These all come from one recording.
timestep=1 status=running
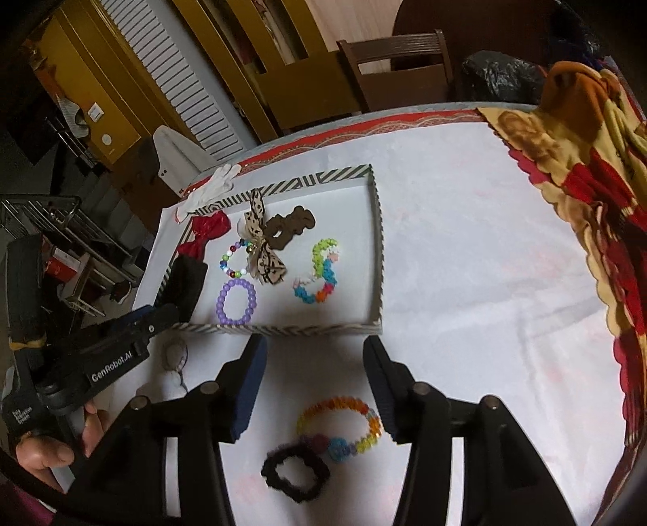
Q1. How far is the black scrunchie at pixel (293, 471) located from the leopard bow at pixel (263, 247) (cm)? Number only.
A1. 26.2

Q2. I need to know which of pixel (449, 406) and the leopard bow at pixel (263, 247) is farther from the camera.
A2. leopard bow at pixel (263, 247)

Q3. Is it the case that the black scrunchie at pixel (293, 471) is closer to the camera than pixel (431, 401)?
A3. no

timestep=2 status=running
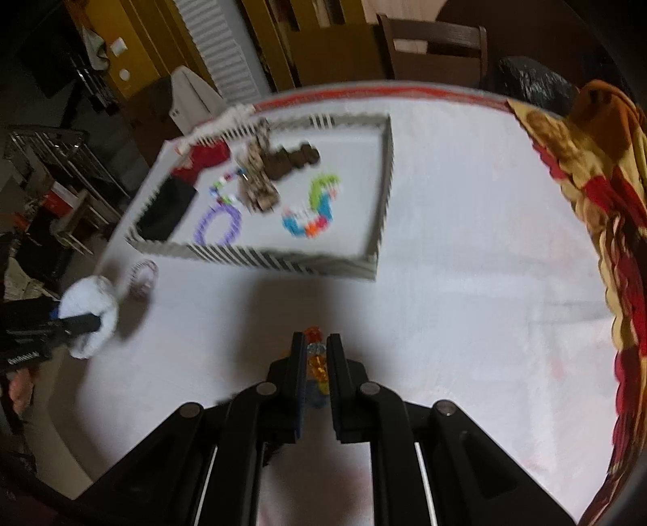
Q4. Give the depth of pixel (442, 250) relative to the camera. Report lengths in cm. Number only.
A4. 19.9

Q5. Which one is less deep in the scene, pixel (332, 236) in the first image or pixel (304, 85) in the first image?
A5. pixel (332, 236) in the first image

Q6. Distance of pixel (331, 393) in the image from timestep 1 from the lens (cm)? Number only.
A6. 21.6

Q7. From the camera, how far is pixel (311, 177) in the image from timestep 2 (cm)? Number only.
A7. 27.7

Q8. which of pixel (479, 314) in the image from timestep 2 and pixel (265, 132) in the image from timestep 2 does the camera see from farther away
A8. pixel (265, 132) in the image from timestep 2

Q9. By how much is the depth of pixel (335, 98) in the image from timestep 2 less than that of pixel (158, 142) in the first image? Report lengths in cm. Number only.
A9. 37.8

